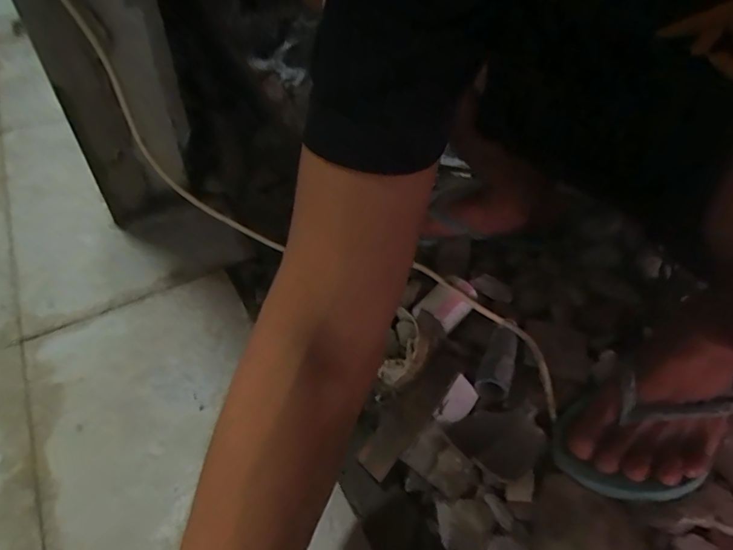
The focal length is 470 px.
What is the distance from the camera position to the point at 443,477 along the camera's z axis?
0.433m

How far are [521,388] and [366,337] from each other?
0.273m

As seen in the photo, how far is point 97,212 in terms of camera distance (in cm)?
63.9

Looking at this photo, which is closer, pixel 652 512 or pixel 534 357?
pixel 652 512

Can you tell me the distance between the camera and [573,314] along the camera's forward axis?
0.539m

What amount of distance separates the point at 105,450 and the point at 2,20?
35.51 inches

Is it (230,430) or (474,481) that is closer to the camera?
(230,430)

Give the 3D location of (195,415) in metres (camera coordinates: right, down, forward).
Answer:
(-0.165, 0.136, 0.458)

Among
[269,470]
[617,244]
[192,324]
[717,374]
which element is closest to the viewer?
[269,470]

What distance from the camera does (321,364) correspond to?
9.88 inches

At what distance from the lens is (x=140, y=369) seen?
1.605ft

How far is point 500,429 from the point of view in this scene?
0.435 m

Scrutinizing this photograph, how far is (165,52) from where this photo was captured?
522 mm

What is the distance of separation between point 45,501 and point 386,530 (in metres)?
0.289

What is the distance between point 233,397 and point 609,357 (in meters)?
0.380

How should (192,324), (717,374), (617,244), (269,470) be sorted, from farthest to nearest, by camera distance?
(617,244) → (192,324) → (717,374) → (269,470)

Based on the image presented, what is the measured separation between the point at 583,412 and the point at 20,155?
82.6 centimetres

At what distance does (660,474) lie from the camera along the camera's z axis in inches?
15.08

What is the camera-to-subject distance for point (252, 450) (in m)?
0.233

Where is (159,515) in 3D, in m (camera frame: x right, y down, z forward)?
(-0.175, 0.204, 0.400)

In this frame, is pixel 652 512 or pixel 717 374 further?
pixel 717 374

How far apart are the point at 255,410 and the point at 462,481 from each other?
0.884ft

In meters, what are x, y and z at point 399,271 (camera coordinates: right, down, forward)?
(0.018, -0.002, 0.252)
